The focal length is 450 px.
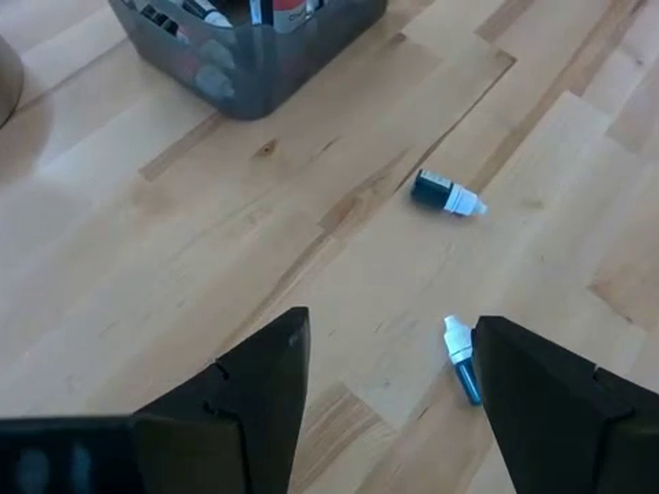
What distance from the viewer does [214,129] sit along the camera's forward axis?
302 mm

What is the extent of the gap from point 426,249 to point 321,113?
4.80 inches

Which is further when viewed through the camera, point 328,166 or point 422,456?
point 328,166

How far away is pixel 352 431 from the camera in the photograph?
227mm

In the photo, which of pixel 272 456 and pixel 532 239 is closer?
pixel 272 456

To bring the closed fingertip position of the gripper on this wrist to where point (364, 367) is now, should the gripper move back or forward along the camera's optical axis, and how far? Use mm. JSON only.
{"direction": "forward", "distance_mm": 132}

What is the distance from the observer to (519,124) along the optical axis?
0.319m

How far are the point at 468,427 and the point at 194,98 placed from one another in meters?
0.272

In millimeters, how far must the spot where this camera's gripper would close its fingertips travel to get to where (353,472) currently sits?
144

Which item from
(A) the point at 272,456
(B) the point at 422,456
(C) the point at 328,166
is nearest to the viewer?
(A) the point at 272,456

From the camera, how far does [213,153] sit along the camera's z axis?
0.964 ft

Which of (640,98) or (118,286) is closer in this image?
(118,286)

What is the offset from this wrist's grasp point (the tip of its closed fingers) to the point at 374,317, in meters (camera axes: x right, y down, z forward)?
(0.009, 0.020, 0.144)

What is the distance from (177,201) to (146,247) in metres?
0.035

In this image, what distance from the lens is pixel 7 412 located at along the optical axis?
0.735ft

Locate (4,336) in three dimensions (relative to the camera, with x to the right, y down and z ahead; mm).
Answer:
(-169, 47, 239)

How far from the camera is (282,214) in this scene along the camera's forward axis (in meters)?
0.278

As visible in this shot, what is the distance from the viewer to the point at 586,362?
0.073 meters

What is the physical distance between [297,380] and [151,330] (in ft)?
0.591

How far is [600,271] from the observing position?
27.2cm

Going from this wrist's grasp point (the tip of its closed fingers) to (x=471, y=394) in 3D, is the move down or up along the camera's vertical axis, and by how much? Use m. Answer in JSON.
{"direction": "down", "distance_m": 0.057}

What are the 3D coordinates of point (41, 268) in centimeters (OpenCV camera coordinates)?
(-16.1, 1.2, 25.6)

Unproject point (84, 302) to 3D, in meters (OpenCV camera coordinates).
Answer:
(-0.133, 0.030, 0.248)

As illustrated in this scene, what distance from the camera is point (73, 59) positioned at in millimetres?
321

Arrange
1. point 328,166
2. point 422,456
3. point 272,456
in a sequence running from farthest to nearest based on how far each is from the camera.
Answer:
point 328,166, point 422,456, point 272,456

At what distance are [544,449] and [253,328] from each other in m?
0.192

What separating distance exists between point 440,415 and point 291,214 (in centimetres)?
14.4
